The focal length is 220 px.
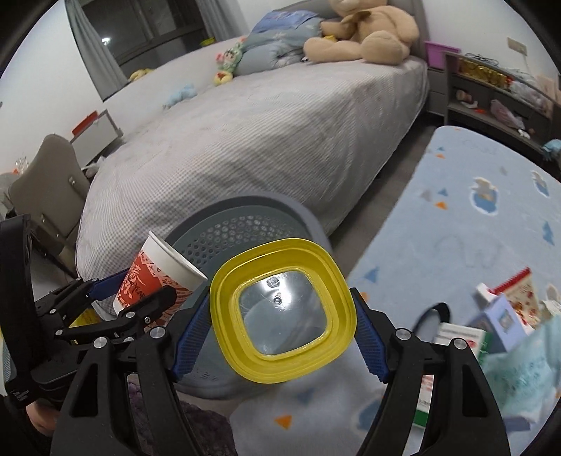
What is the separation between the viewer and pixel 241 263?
0.118 metres

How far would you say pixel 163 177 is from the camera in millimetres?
336

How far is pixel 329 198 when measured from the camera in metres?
0.573

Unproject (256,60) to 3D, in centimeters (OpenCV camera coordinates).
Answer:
(-17.1, -120.0, 112.1)

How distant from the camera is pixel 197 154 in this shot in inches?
13.92

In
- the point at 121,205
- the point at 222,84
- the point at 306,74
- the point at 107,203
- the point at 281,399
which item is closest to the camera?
the point at 281,399

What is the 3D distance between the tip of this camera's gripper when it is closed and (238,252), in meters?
0.258

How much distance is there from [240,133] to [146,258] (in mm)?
311

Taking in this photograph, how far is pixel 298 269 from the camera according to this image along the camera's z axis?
12.5 cm

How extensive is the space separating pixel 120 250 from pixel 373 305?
1.206 feet

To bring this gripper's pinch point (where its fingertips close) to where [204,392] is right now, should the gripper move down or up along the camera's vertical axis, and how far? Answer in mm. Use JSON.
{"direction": "down", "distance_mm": 99}

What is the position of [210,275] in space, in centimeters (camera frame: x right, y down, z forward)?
(-12.8, 7.3, 36.9)

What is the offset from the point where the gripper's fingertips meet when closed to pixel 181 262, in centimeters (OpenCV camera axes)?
(-8.0, -1.4, 2.8)

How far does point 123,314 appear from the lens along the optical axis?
108 mm

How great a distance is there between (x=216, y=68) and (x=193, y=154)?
1.696 m

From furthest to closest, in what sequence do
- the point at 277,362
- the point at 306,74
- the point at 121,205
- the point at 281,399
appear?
1. the point at 306,74
2. the point at 121,205
3. the point at 281,399
4. the point at 277,362

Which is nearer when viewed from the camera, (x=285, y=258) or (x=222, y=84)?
(x=285, y=258)

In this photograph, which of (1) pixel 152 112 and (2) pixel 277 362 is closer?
(2) pixel 277 362

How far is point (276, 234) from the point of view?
0.326 meters

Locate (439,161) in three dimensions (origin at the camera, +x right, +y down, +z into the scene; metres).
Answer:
(0.266, -0.124, 0.276)

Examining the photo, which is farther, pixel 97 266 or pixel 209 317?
pixel 97 266

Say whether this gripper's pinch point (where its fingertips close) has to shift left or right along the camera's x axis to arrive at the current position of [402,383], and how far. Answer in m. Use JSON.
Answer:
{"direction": "right", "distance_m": 0.036}

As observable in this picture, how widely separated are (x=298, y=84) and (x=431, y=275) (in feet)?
2.046

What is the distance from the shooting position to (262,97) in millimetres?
513

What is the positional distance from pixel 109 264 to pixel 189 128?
0.416m

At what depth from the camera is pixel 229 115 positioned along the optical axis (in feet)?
1.522

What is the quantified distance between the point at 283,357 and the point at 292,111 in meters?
0.460
